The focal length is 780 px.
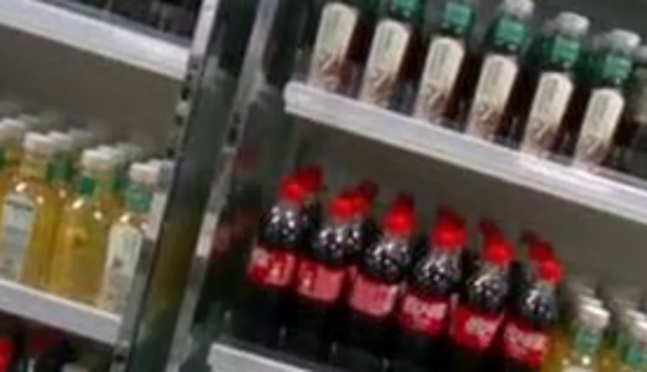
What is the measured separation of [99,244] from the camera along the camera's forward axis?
3.483ft

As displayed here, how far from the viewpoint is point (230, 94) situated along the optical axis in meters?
0.936

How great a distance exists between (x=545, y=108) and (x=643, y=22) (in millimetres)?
395

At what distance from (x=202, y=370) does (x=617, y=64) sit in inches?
26.42

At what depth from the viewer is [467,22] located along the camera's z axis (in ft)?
3.376

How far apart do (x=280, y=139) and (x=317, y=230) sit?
0.446 ft

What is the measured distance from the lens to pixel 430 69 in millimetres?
1024

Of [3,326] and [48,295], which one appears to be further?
[3,326]

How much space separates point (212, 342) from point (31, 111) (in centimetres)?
57.7

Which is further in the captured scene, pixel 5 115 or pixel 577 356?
pixel 5 115

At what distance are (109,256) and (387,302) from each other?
372 mm

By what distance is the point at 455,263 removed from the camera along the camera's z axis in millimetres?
1022

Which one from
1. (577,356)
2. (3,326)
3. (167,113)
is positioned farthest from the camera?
(167,113)

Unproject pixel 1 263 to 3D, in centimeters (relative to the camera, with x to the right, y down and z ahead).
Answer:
(-42.4, 10.6, 106.9)

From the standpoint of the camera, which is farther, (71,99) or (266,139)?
(71,99)

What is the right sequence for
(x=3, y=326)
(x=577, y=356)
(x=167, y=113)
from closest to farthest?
(x=577, y=356) < (x=3, y=326) < (x=167, y=113)

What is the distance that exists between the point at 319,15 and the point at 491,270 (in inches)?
15.54

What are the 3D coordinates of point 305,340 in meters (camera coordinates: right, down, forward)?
(-0.022, 0.208, 1.033)

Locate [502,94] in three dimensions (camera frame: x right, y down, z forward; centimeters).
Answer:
(23.4, -11.7, 101.2)

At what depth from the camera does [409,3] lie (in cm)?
103.7

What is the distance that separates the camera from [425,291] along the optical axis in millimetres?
1009

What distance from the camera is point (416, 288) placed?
1.013 metres

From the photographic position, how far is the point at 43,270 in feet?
3.524
